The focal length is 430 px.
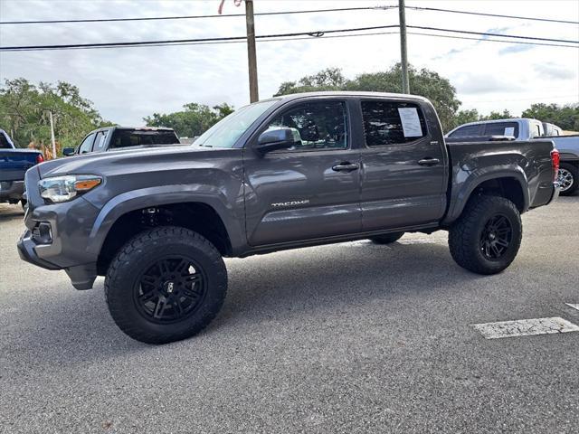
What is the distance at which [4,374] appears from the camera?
2.82 m

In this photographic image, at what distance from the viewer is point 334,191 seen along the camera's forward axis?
12.3 ft

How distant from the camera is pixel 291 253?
590cm

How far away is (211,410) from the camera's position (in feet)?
7.80

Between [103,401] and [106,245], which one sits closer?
[103,401]

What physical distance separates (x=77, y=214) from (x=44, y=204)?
293 mm

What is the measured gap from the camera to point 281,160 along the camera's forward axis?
353cm

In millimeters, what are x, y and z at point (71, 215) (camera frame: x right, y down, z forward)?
(-1486, -9, 2945)

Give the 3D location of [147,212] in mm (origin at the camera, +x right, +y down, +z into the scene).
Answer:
(-1156, -33, 3498)

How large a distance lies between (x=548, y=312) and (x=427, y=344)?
1.28 metres

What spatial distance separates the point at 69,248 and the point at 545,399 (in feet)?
10.2

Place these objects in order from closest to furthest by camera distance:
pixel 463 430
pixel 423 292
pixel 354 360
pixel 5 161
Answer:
1. pixel 463 430
2. pixel 354 360
3. pixel 423 292
4. pixel 5 161

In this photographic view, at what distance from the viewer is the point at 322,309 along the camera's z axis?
3811mm

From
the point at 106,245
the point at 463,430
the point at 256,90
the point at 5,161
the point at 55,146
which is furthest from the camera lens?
the point at 55,146

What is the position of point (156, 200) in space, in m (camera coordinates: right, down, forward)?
(-0.95, -0.12, 3.11)

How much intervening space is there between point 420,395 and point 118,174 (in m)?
2.42

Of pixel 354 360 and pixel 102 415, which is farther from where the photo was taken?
pixel 354 360

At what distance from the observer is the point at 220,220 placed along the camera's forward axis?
3.44 metres

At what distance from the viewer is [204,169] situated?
3.27 m

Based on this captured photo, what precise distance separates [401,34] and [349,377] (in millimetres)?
18848

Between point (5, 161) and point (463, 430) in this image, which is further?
point (5, 161)

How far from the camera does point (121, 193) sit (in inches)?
119

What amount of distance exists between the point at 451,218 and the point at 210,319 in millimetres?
2610
